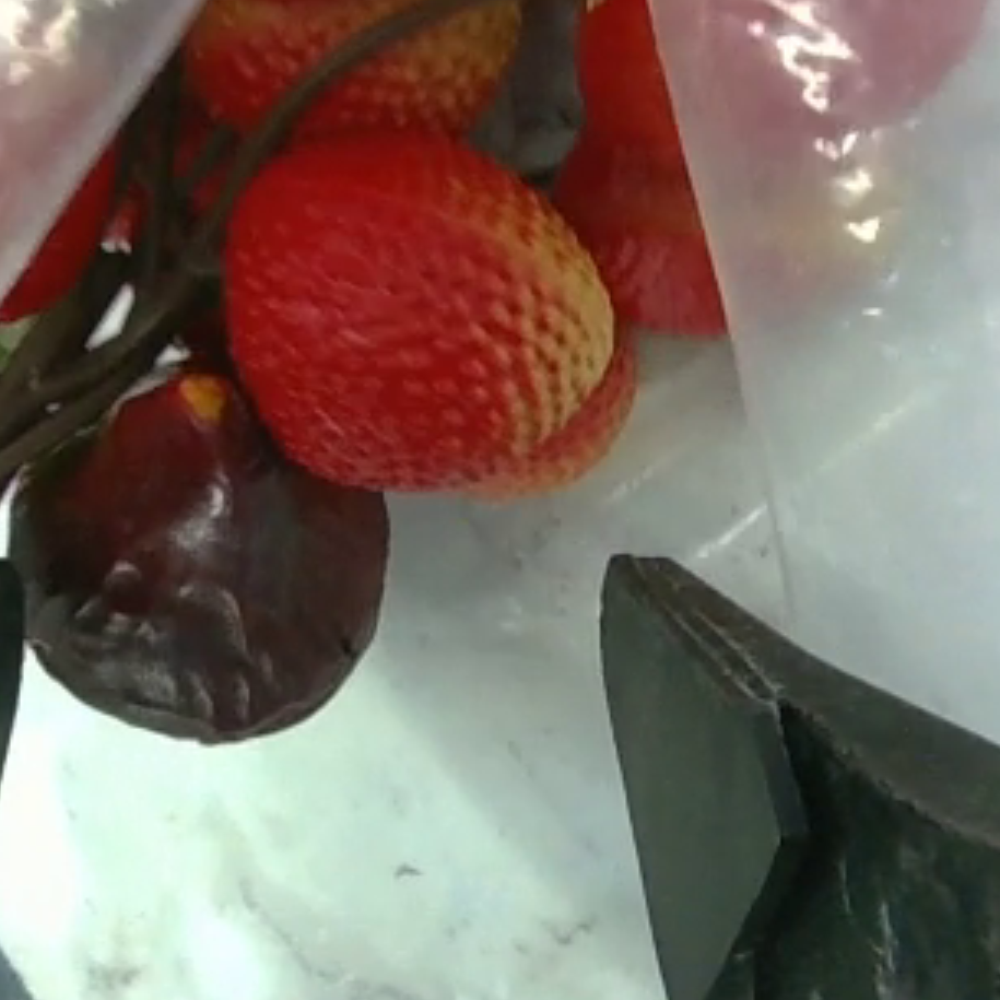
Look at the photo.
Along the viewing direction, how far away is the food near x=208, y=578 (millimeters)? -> 140 millimetres
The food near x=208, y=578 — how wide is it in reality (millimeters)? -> 42 millimetres
